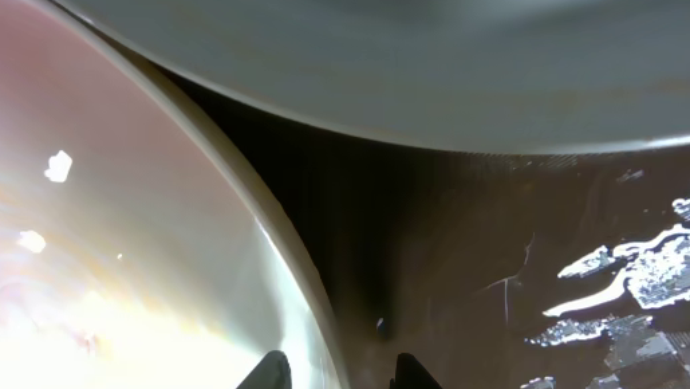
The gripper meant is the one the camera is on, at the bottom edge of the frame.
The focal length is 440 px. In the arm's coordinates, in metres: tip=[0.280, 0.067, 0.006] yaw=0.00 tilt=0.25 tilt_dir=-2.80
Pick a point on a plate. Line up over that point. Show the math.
Plate: at (117, 281)
Going straight down, the gripper lands at: (350, 331)
Error right in the image: about -0.061 m
Error up in the image: about 0.006 m
Image right, in the arm's axes = (cos(yaw), sin(yaw)) = (cos(0.00), sin(0.00)) = (1.000, 0.000)
Image up, in the arm's axes = (-sin(yaw), cos(yaw)) = (0.000, 1.000)
Move = error right * image right + error up * image up = -0.061 * (1.000, 0.000) + 0.006 * (0.000, 1.000) = (-0.061, 0.006) m
Goal = tip + move = (0.280, 0.067) + (-0.061, 0.006) = (0.219, 0.073) m
Distance to move = sqrt((-0.061)^2 + 0.006^2) = 0.061 m
Lined up before moving (within 0.02 m)? 0.061 >= 0.02, so no
